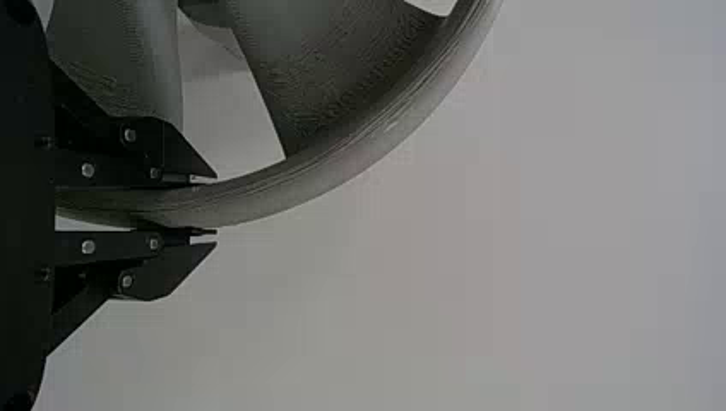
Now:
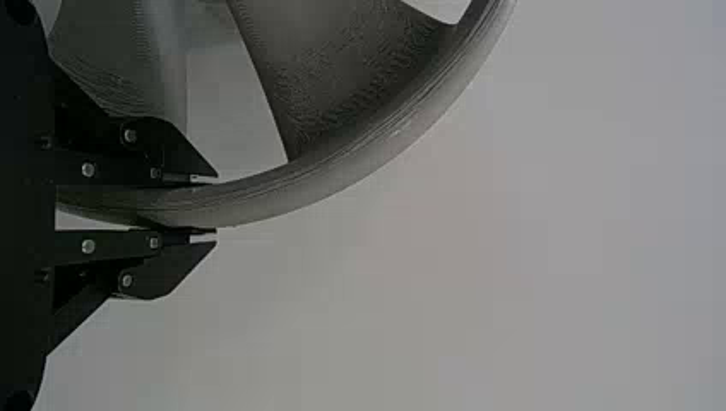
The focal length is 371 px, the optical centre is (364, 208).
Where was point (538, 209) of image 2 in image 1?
[493, 232]
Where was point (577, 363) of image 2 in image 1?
[526, 363]
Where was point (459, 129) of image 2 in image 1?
[428, 164]
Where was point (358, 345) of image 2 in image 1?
[341, 347]
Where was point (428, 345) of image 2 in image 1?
[401, 347]
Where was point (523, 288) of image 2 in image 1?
[480, 299]
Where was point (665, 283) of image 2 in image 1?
[598, 295]
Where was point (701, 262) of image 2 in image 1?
[627, 278]
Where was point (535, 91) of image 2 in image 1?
[491, 133]
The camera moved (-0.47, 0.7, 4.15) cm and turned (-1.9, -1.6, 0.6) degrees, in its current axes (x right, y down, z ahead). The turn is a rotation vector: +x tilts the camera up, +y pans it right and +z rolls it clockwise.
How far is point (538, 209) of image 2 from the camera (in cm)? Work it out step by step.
In image 1: (493, 232)
Lens distortion: small
Corrected for the turn = (493, 232) rotated by (1.9, 1.6, -0.6) degrees = (505, 218)
Parallax in x = 505 - 538 = -33 px
Pixels from centre = 505 - 364 = 141 px
Depth = (focal length * move right - pixels from centre * move ahead) / parallax = (371 * (-0.47) - 141 * 4.15) / (-33) = (-174.37 - 585.15) / (-33) = -759.52 / (-33) = 23.0 cm
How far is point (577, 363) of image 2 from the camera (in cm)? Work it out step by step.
In image 1: (526, 363)
Lens distortion: small
Corrected for the turn = (526, 363) rotated by (1.9, 1.6, -0.6) degrees = (538, 349)
Parallax in x = 538 - 577 = -39 px
Pixels from centre = 538 - 364 = 174 px
Depth = (focal length * move right - pixels from centre * move ahead) / parallax = (371 * (-0.47) - 174 * 4.15) / (-39) = (-174.37 - 722.1) / (-39) = -896.47 / (-39) = 23.0 cm
